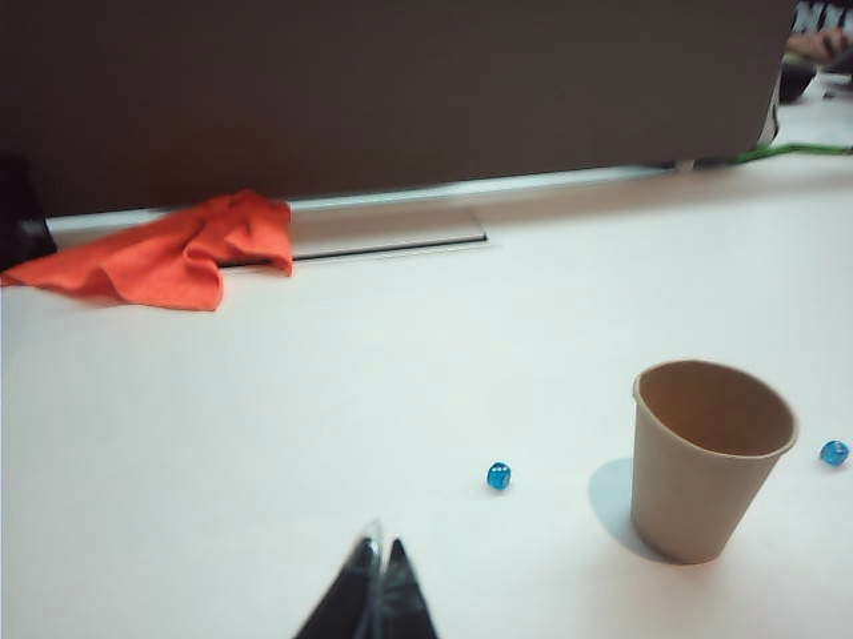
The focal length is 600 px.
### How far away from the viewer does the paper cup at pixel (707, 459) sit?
278 mm

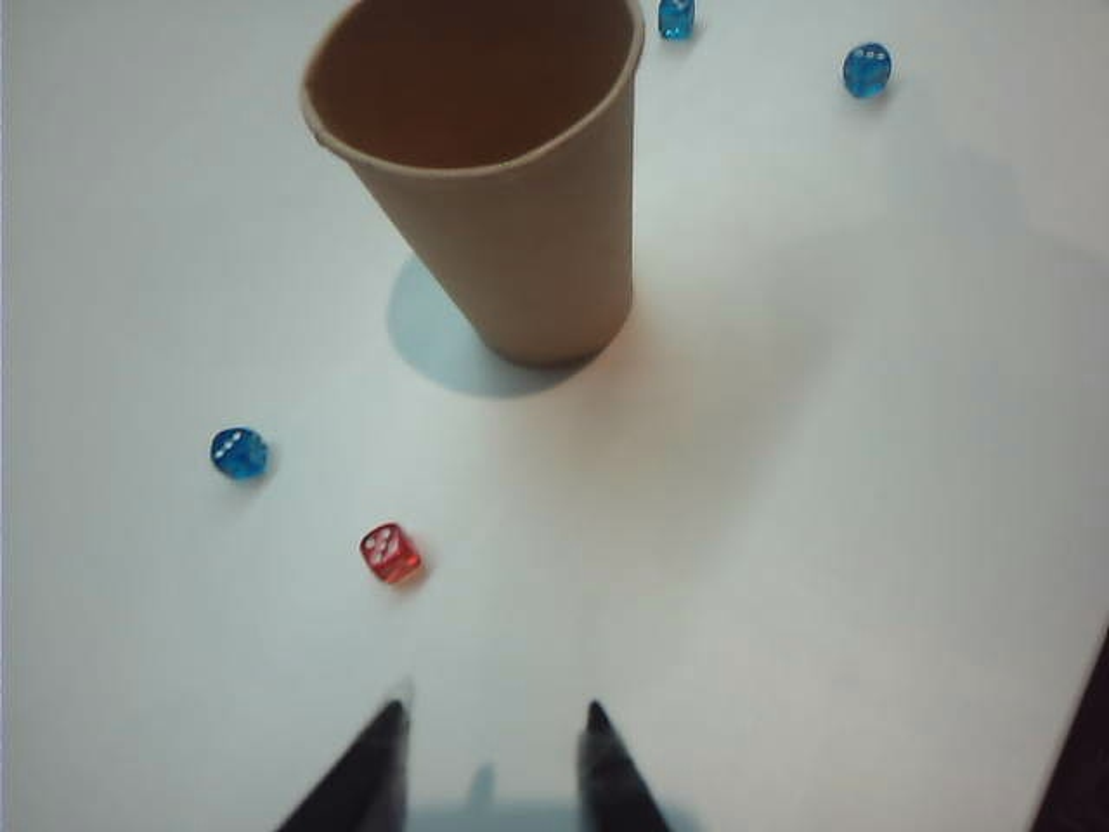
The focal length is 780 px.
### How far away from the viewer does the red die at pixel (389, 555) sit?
210 mm

